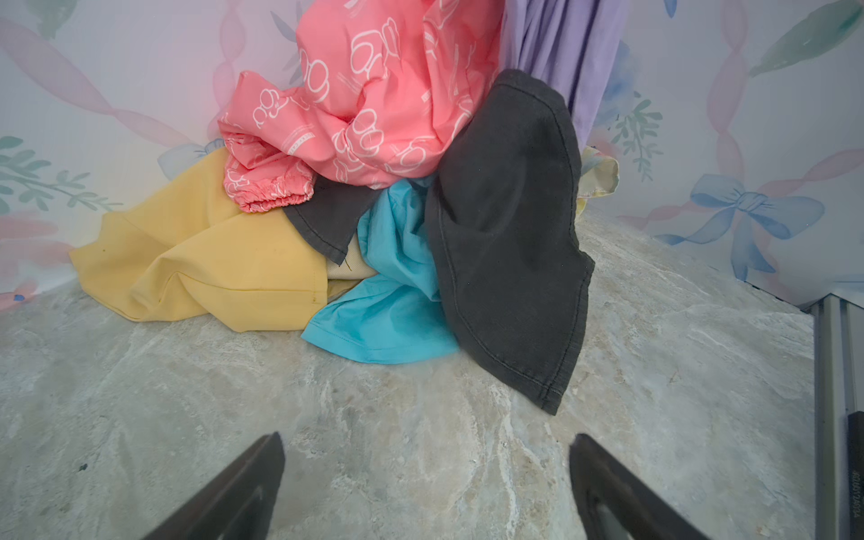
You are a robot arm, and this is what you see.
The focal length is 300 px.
Estimate how far the coral-pink cloth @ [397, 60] sits to the left or right of the gripper tips. Measure in cm. Reply in plain English.
It comes to 2.0 cm to the left.
By how much should the gripper move forward to bring its tips level with the coral-pink cloth? Measure in cm. Reply in plain English.
Close to 24.4 cm.
